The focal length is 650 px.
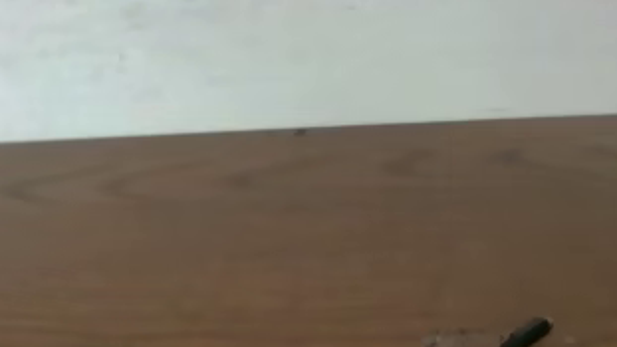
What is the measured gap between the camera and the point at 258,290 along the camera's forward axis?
39.9 centimetres

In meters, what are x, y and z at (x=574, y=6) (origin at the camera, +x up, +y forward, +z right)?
(0.137, 0.538, 0.221)

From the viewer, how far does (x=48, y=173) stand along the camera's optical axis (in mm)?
581

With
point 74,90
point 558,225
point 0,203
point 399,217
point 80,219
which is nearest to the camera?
point 558,225

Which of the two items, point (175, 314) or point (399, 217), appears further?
point (399, 217)

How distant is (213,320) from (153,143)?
280 mm

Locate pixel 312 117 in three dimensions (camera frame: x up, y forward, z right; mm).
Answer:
(50, 607, 4)

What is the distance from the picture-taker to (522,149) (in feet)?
1.746

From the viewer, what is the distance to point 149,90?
61.5 cm

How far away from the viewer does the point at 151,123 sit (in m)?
0.629

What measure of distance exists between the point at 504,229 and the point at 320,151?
19.2 centimetres

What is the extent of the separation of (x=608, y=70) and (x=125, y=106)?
437 millimetres

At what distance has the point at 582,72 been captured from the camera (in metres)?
0.560

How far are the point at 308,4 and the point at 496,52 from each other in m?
0.167

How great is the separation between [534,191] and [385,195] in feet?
0.362

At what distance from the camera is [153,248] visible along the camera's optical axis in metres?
0.454

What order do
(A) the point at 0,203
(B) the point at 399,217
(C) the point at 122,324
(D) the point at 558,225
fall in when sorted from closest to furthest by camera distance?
(C) the point at 122,324
(D) the point at 558,225
(B) the point at 399,217
(A) the point at 0,203

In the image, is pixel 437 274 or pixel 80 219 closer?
pixel 437 274

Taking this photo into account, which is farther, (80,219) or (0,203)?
(0,203)

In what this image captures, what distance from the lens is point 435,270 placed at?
0.399m

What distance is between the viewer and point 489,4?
21.46 inches

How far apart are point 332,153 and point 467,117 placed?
13.1 centimetres

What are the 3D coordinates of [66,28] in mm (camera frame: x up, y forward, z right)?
(128, 599, -215)
